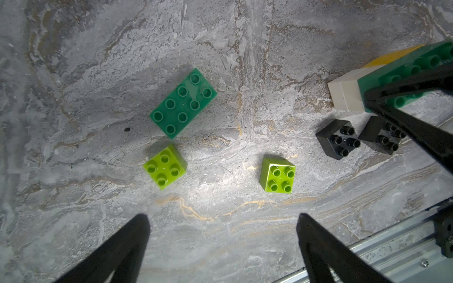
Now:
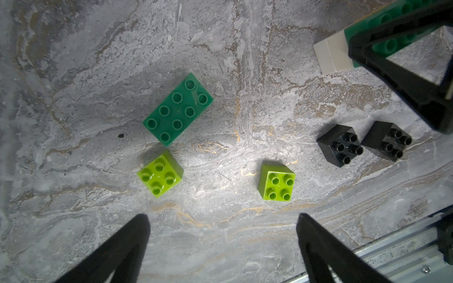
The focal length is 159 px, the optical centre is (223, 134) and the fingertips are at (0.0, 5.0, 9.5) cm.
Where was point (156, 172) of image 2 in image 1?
[162, 163]
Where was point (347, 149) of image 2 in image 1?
[345, 142]
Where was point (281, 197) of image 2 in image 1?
[282, 189]
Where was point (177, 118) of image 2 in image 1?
[183, 111]
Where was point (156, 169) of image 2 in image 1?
[162, 161]
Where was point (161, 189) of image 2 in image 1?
[166, 182]
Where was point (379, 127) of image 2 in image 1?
[374, 122]
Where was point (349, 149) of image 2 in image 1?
[347, 142]
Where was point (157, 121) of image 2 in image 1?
[163, 114]
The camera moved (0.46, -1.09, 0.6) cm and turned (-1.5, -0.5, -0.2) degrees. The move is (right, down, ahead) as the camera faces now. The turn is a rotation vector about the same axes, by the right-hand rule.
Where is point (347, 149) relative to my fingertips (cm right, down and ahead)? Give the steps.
Same point in image 1: (345, 142)
Lens distortion: small, but non-square pixels can throw off triangulation
Depth by eye ≈ 17.5 cm
Right of the camera ≈ 13.7 cm
Down from the camera ≈ 1.5 cm
Offset = (right, down, depth) − fingertips = (13.7, 1.5, 17.5) − (0.0, 5.0, 9.5) = (13.7, -3.5, 8.0) cm
Would the fingertips close on that exact spot? no
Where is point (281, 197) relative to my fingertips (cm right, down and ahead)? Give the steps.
Same point in image 1: (282, 189)
Lens distortion: small
Without the rotation = (282, 189) rotated by (1.5, 0.5, 0.2) degrees = (283, 185)
Shift in y = 185 − 197 = -12 px
Pixels from centre = 185 − 134 = 51 px
Depth = (focal length × move down − pixels from centre × move ahead) ÷ shift = (159 × (-1.09) − 51 × 0.6) ÷ (-12) = (-173.31 − 30.6) ÷ (-12) = -203.91 ÷ (-12) = 17.0 cm
Right of the camera ≈ 6.2 cm
Down from the camera ≈ 6.2 cm
Offset = (right, down, depth) − fingertips = (6.2, 6.2, 17.0) − (0.0, 5.0, 9.5) = (6.2, 1.2, 7.5) cm
Would the fingertips close on that exact spot? no
